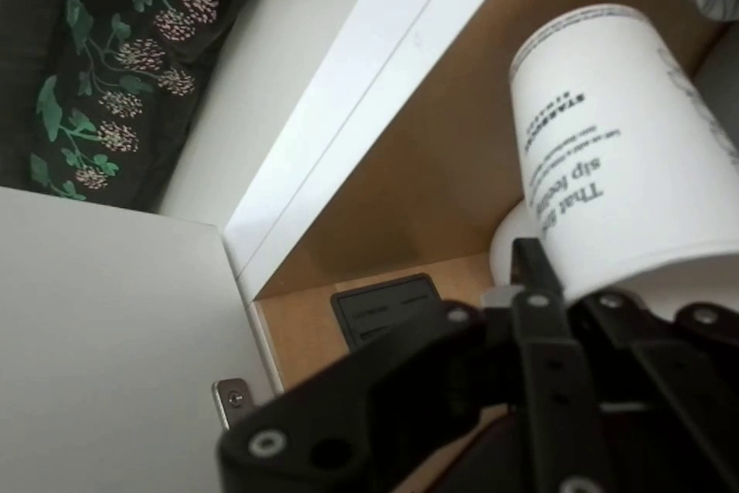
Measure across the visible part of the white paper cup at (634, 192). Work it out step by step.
Actual span ≈ 5.9 cm
Endpoints: (548, 256), (721, 129)
Apparent span = √((721 - 548)² + (256 - 129)²) = 215 px
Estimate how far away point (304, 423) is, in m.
0.089
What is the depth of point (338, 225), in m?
0.281
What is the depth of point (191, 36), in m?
1.002
